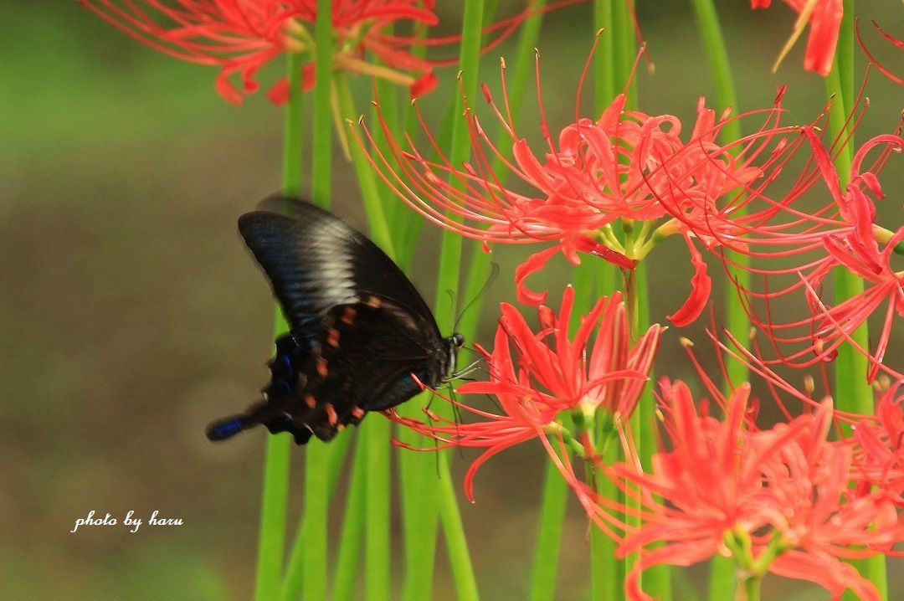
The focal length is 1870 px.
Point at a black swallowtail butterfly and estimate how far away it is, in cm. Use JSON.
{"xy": [336, 326], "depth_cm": 72.5}
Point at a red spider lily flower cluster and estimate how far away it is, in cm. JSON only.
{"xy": [591, 185], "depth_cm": 59.8}
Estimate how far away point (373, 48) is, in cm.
75.6
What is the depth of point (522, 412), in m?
0.58
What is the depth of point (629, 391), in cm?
57.3
